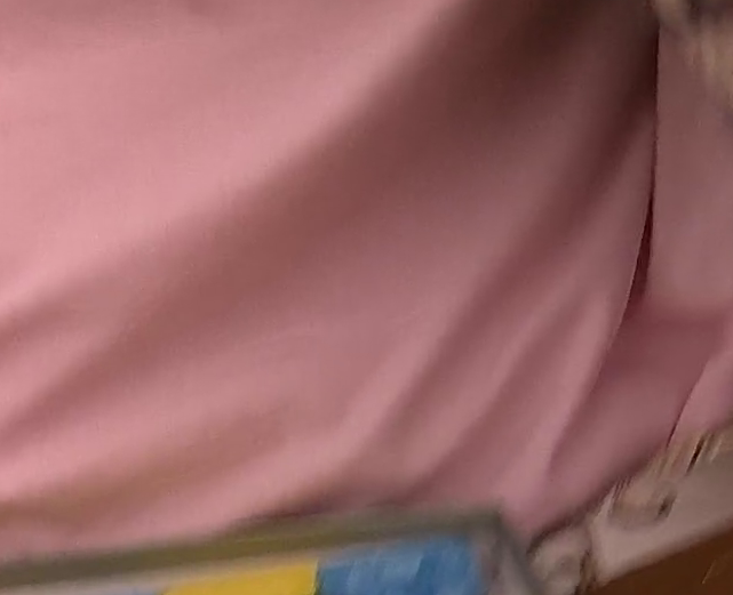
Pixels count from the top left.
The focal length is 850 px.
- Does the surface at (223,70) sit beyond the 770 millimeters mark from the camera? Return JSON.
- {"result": false}
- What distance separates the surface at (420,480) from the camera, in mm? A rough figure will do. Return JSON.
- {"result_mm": 344}
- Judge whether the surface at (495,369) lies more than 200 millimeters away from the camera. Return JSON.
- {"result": true}
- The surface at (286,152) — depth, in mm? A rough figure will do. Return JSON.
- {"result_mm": 343}
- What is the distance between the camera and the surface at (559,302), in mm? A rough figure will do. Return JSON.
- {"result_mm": 369}
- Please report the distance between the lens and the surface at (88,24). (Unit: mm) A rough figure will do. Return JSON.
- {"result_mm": 370}
